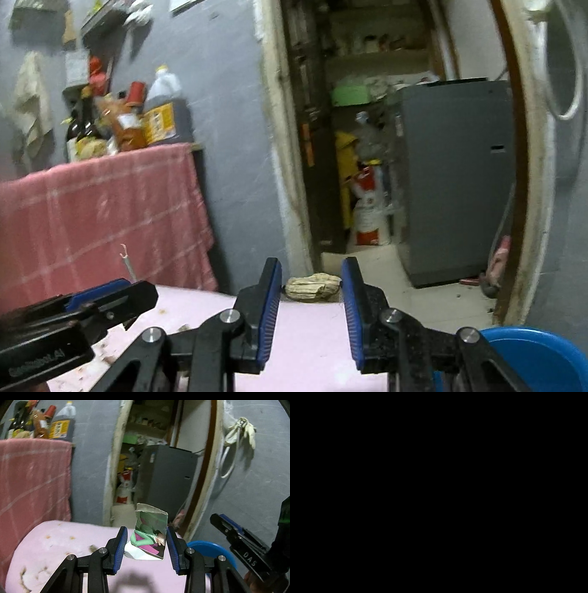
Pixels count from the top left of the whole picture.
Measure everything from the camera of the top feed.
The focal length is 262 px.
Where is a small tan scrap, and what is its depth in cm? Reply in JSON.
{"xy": [313, 288], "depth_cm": 11.8}
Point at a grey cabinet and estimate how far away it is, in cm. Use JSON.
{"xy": [454, 178], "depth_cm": 89.8}
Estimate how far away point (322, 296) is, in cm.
11.9
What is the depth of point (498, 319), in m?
0.710
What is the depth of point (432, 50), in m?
1.479
